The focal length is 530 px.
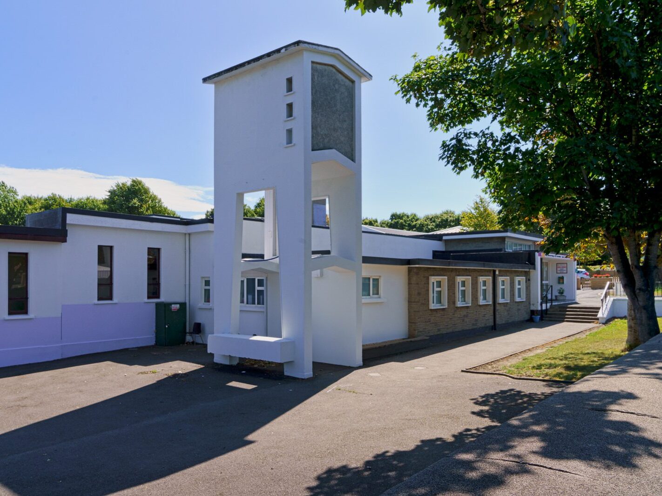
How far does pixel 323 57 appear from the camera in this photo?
13805mm

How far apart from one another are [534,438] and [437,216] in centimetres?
7237

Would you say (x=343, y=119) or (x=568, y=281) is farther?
(x=568, y=281)

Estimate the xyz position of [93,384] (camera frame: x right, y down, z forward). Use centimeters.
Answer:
(-553, 318, 1239)

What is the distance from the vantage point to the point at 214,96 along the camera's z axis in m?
15.6

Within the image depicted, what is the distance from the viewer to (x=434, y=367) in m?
14.6

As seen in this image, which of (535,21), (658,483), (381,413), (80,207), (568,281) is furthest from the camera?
(80,207)

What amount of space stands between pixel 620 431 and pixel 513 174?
27.4 ft

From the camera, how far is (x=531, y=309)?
2845 cm

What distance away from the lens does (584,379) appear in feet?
25.6

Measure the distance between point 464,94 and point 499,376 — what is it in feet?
23.9

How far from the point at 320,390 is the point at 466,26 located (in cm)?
776

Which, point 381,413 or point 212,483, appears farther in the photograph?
point 381,413

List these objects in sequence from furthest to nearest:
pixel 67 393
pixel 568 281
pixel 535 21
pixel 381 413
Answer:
pixel 568 281, pixel 67 393, pixel 381 413, pixel 535 21

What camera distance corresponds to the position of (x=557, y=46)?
9.71 m

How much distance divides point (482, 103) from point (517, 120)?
131cm

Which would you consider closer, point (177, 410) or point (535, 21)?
point (535, 21)

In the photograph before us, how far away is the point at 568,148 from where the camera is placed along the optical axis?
35.7 feet

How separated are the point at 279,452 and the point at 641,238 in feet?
46.2

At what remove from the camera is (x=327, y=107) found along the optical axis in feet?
45.9

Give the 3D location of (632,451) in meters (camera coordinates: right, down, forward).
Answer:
(2.56, 1.73, 4.51)

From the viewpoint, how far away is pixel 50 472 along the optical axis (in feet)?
22.1

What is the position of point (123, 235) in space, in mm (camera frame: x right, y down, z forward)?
(-7158, -417, 18297)
